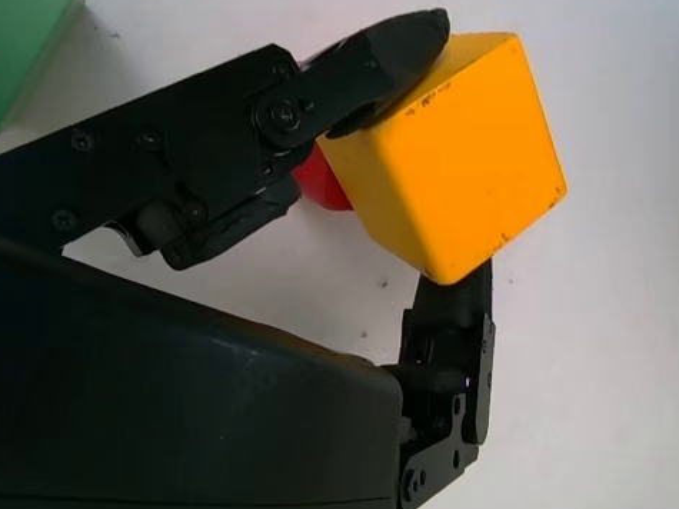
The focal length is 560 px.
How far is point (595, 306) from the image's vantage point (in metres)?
0.328

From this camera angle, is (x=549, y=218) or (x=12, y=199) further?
(x=549, y=218)

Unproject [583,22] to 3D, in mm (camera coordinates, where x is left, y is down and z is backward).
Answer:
(-113, -108, -251)

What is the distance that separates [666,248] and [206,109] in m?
0.328

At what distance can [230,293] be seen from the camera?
0.235m

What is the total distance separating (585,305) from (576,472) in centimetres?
11.6

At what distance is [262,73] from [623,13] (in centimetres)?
24.2

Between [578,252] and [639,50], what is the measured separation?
4.27 inches

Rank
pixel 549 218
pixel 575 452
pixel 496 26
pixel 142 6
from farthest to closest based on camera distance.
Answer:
1. pixel 575 452
2. pixel 549 218
3. pixel 496 26
4. pixel 142 6

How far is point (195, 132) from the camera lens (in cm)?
8.3

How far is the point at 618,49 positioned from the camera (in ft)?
0.865

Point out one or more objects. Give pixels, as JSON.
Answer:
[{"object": "red block", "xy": [319, 183]}, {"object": "yellow block", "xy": [453, 163]}]

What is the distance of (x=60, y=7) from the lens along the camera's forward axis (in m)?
0.139

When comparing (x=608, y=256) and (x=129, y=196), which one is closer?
(x=129, y=196)

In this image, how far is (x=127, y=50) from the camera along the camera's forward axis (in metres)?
0.189

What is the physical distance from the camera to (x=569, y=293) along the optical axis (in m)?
0.317

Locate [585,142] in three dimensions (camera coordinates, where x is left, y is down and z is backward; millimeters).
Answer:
(-123, -56, -275)

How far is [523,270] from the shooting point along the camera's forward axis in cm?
29.8
